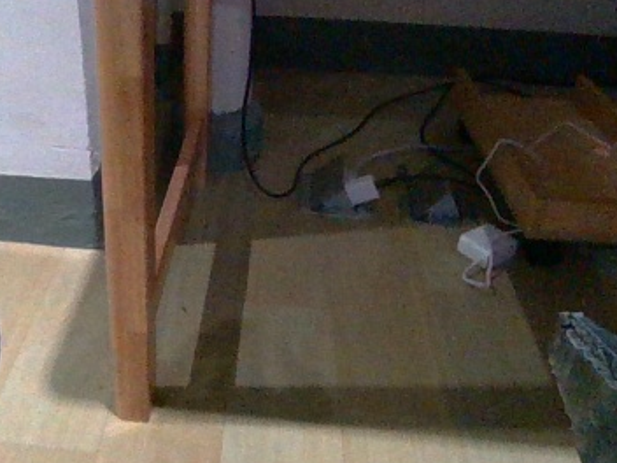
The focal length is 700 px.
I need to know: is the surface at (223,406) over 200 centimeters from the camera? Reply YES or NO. NO.
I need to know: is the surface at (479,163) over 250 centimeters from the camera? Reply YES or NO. NO.
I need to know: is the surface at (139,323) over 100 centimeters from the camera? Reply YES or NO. NO.
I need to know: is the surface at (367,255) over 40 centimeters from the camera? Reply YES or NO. YES.
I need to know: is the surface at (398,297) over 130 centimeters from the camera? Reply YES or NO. NO.
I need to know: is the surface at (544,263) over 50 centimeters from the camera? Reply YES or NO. YES.
